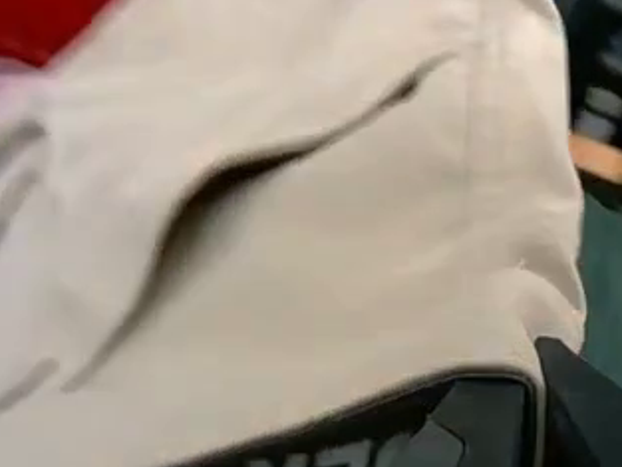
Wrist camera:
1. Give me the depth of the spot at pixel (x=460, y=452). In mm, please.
65 millimeters
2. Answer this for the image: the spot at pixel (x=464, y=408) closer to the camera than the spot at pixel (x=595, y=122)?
yes
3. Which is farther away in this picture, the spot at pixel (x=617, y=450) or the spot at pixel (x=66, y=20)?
the spot at pixel (x=66, y=20)
